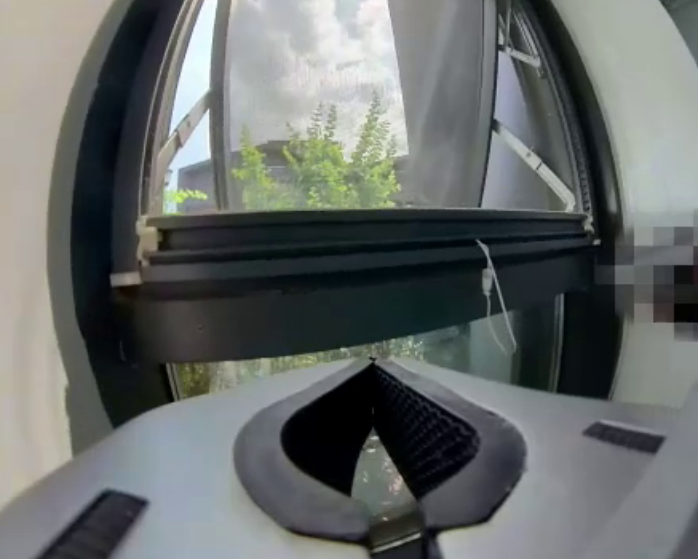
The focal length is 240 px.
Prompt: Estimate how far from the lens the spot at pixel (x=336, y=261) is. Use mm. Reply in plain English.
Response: I'd say 217 millimetres.

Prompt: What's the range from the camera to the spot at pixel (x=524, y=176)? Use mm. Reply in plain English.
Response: Close to 462 millimetres.

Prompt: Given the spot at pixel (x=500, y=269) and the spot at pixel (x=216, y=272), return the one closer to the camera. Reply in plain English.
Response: The nearer one is the spot at pixel (x=216, y=272).

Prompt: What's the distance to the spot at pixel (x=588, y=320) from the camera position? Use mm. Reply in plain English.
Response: It's roughly 375 millimetres from the lens.

